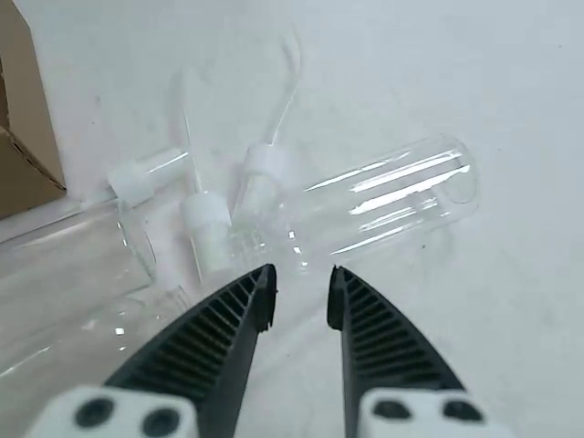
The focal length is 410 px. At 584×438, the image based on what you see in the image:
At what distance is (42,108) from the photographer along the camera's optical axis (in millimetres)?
240

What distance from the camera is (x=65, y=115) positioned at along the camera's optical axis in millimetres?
248

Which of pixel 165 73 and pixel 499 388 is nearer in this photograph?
pixel 499 388

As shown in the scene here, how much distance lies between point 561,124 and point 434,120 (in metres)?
0.07

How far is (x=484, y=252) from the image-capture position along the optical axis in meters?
0.21

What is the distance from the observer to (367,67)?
0.26m

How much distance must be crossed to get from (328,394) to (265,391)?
0.091 feet

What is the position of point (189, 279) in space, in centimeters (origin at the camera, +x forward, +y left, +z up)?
(20.3, 5.4, -3.0)

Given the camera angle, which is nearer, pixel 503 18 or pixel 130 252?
pixel 130 252

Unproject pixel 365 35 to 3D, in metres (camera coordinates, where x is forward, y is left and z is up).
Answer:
(0.276, -0.044, 0.123)

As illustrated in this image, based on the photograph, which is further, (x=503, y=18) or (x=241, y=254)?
(x=503, y=18)

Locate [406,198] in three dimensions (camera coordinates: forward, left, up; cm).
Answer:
(22.0, -5.7, 1.1)

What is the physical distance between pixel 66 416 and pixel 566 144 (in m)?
0.27

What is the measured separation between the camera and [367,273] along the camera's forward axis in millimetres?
203

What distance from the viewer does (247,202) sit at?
0.683 feet

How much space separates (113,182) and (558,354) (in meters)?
0.23

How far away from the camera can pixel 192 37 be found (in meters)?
0.28

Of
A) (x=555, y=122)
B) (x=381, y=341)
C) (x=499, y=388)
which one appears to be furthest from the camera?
(x=555, y=122)

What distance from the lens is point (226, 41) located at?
27.5cm

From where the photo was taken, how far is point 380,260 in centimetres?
20.6

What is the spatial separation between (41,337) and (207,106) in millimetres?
150

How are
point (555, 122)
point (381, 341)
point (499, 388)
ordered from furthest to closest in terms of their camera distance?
1. point (555, 122)
2. point (499, 388)
3. point (381, 341)
